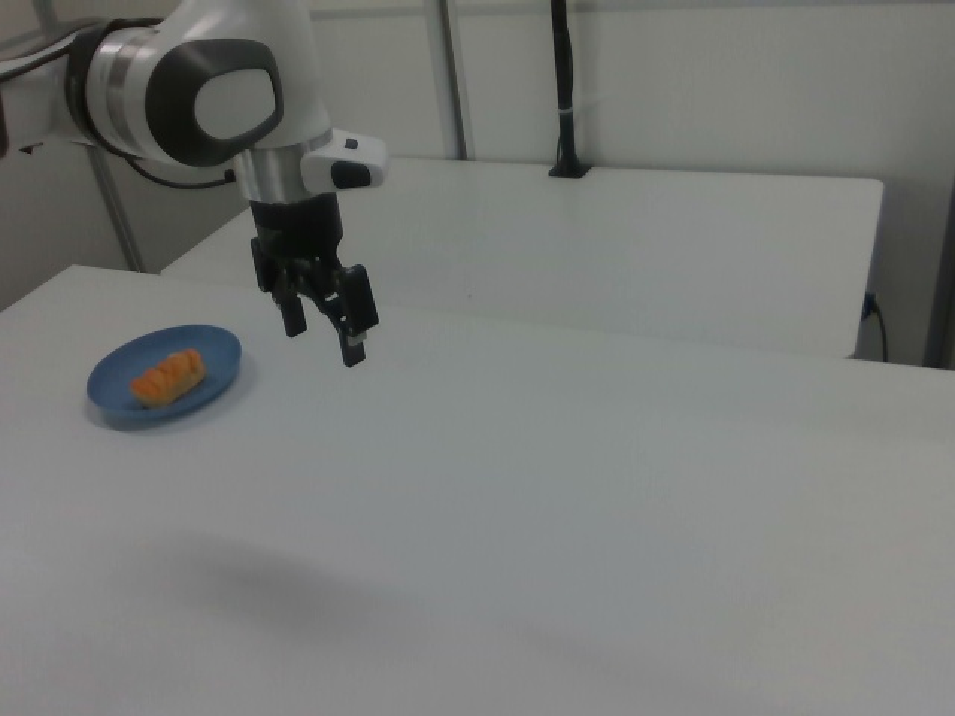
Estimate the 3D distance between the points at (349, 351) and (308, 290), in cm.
6.8
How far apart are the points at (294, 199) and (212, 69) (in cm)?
15.0
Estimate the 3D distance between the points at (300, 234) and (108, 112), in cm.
18.3
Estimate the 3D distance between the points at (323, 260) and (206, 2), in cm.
22.9
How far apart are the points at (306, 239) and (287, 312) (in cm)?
12.9
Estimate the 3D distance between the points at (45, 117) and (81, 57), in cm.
5.2
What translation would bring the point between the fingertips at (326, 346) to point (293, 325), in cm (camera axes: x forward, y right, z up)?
1.8, -3.6, 2.1
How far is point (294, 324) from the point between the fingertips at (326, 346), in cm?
4.5
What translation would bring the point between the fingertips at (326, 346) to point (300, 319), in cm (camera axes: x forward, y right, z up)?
2.3, -2.9, 2.7
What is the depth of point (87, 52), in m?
0.666
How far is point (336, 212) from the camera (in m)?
0.798
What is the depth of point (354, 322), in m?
0.798
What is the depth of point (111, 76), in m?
0.645
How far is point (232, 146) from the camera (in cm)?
67.0
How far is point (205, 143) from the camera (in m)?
0.650
